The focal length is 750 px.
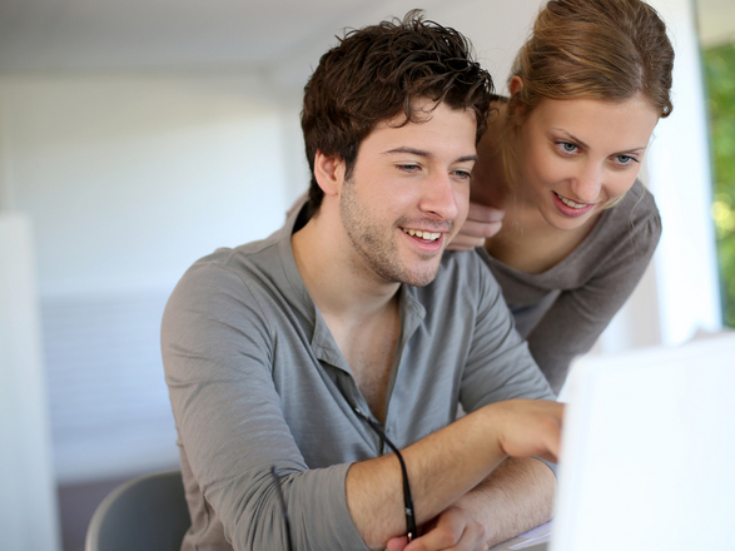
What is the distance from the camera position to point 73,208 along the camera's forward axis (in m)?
4.87

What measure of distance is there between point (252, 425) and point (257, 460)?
4 centimetres

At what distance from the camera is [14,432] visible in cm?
239

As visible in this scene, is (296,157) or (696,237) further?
(296,157)

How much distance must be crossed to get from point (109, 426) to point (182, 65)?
7.77 feet

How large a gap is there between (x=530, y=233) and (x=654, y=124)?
351 mm

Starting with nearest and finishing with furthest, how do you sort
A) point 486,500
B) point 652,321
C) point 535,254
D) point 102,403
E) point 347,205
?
point 486,500
point 347,205
point 535,254
point 652,321
point 102,403

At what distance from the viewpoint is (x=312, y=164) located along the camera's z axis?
3.92ft

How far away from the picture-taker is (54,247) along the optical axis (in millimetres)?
4822

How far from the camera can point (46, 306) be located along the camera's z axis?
188 inches

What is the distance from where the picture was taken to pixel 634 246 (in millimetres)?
1344

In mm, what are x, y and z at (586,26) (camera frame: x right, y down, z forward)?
(308, -350, 1045)

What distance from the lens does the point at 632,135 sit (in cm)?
104

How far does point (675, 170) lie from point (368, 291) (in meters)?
1.20

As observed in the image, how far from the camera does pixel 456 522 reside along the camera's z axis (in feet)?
2.60

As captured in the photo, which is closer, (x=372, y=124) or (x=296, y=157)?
(x=372, y=124)

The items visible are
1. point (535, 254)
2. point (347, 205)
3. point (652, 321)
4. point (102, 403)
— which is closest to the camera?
point (347, 205)

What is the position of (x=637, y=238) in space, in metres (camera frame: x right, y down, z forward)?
(0.49, -0.07, 1.34)

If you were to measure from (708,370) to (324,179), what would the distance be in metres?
0.77

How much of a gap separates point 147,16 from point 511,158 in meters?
3.10

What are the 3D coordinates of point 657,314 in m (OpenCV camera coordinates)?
(0.79, 0.11, 2.01)

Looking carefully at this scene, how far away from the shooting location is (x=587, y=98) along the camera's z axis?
103 cm

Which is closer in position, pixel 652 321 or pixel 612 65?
pixel 612 65
